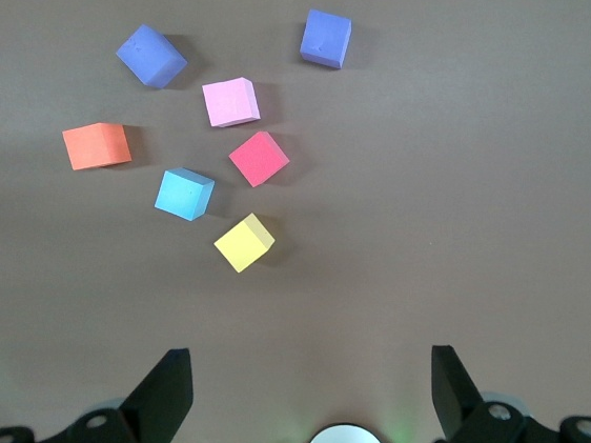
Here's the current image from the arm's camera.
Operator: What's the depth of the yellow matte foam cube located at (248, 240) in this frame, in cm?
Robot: 62.0 centimetres
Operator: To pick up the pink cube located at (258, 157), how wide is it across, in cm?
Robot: 6.6 centimetres
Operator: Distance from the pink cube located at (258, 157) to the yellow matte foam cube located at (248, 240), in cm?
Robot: 12.7 centimetres
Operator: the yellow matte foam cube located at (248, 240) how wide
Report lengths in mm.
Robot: 75 millimetres
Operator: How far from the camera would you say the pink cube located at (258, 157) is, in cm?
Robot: 60.1 centimetres
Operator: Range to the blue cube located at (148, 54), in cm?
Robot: 58.2 centimetres
